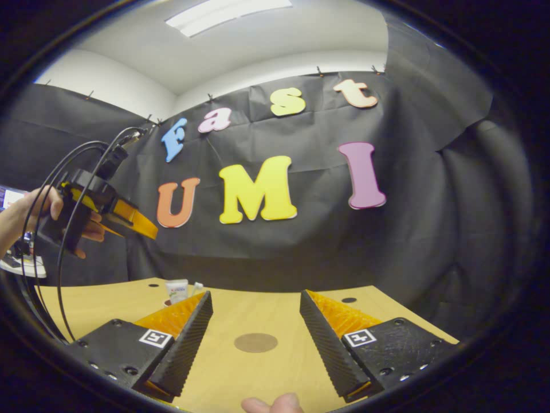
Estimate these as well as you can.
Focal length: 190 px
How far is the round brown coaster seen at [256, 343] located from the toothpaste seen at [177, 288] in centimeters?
22.8
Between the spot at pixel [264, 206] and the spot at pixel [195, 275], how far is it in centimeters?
50.2
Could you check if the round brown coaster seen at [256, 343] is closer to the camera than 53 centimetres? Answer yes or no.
Yes
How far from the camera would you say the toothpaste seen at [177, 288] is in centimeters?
33.9
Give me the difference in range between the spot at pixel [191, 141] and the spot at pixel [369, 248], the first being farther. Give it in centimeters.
50.1
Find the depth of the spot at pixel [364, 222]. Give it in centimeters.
63.0
